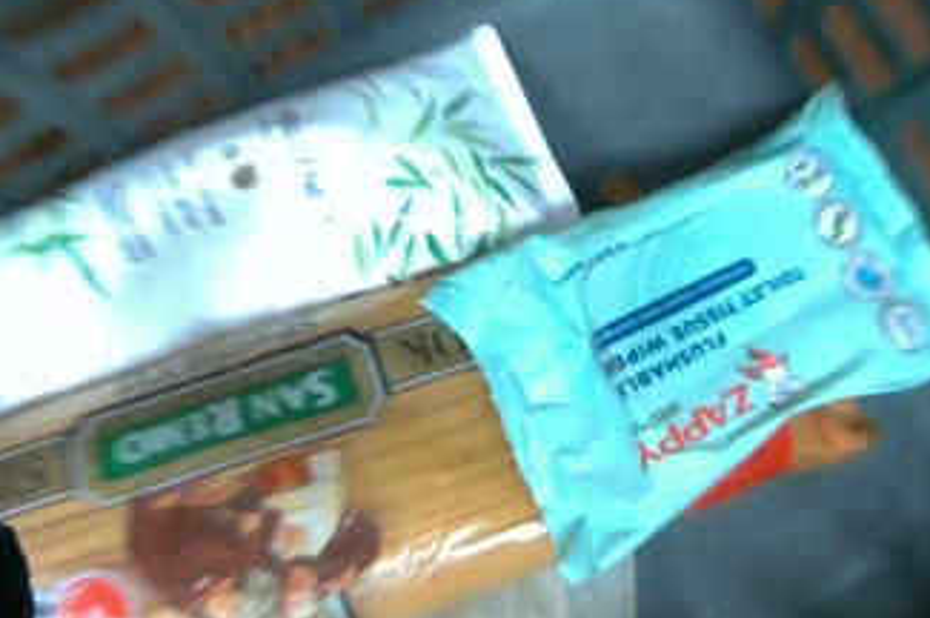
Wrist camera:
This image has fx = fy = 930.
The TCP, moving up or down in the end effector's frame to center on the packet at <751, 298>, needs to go 41mm down.
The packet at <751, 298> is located 152mm from the end effector's fingertips.
